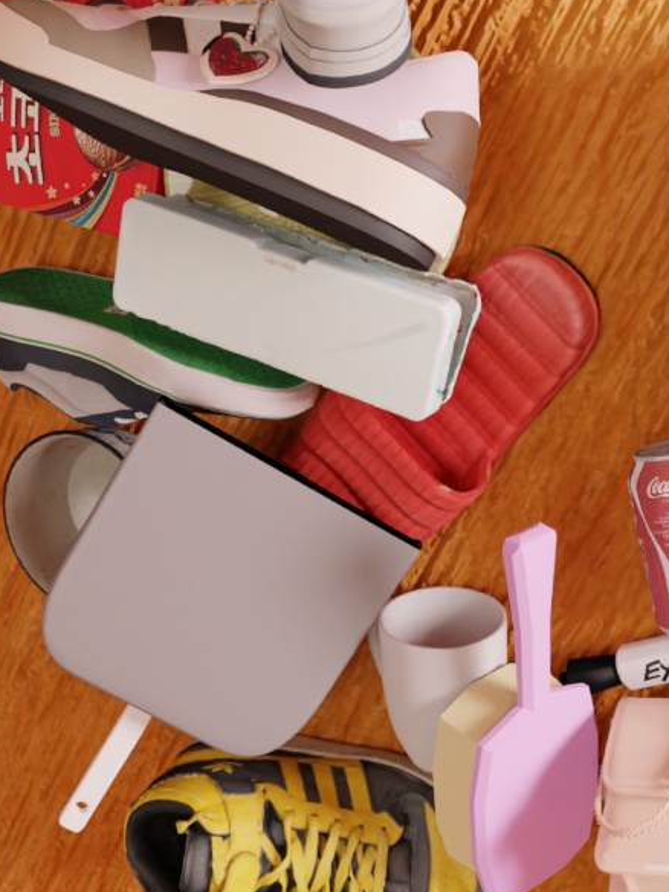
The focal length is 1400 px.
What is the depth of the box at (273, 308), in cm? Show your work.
Edge pixels: (118, 252), (464, 357)
Actual size: about 19.2 cm
Size in pixels = sqrt((464 - 118)^2 + (357 - 252)^2) = 362 px
Depth = focal length * actual size / size in pixels = 1400 * 19.2 / 362 = 74.3 cm
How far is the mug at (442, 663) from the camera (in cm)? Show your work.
Edge pixels: (431, 587), (431, 771)
Actual size: about 10.6 cm
Size in pixels = 771 - 587 = 184 px
Depth = focal length * actual size / size in pixels = 1400 * 10.6 / 184 = 80.7 cm
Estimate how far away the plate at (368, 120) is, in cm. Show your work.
Edge pixels: (164, 167), (472, 167)
Actual size: about 17.0 cm
Size in pixels = 472 - 164 = 308 px
Depth = focal length * actual size / size in pixels = 1400 * 17.0 / 308 = 77.3 cm
